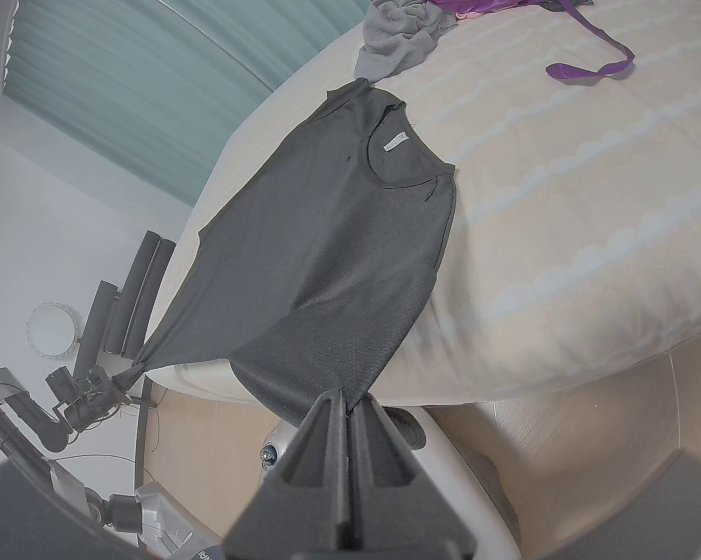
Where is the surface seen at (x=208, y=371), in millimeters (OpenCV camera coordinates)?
(-232, 152, 347)

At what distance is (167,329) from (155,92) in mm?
1960

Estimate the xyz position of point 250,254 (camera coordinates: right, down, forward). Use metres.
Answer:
(-0.165, -0.041, 0.378)

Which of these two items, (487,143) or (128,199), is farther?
(128,199)

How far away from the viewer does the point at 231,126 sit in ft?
5.08

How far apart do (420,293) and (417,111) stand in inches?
10.25

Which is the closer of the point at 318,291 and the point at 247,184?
the point at 318,291

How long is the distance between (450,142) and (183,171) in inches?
100.68

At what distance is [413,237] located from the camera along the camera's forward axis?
0.616ft

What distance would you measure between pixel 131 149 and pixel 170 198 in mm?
690

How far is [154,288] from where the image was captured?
1815mm

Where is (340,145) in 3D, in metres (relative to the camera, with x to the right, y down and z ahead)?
(-0.013, -0.198, 0.327)

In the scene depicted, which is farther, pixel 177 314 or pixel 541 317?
pixel 177 314

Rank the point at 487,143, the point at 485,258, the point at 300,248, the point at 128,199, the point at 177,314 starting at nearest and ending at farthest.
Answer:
the point at 485,258 < the point at 487,143 < the point at 300,248 < the point at 177,314 < the point at 128,199

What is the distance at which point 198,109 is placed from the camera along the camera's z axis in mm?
1372

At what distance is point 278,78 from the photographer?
1256 millimetres

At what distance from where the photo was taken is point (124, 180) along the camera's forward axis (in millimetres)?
1696

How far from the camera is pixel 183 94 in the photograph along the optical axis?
124.4 cm

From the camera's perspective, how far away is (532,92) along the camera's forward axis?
0.565ft

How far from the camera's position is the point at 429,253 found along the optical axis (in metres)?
0.17

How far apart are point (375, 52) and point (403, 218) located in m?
0.38

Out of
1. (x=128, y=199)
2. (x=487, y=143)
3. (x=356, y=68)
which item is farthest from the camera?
(x=128, y=199)

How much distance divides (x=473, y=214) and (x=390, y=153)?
0.443 ft
